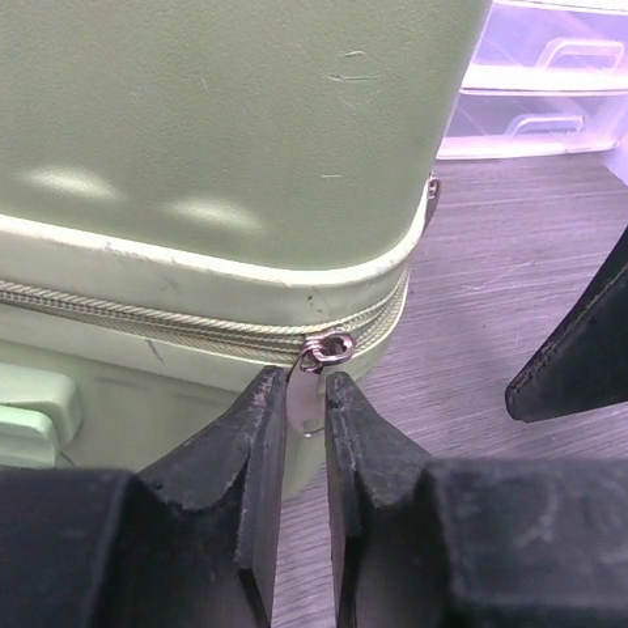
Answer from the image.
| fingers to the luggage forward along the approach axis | 13 mm. |
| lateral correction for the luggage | 43 mm to the left. |
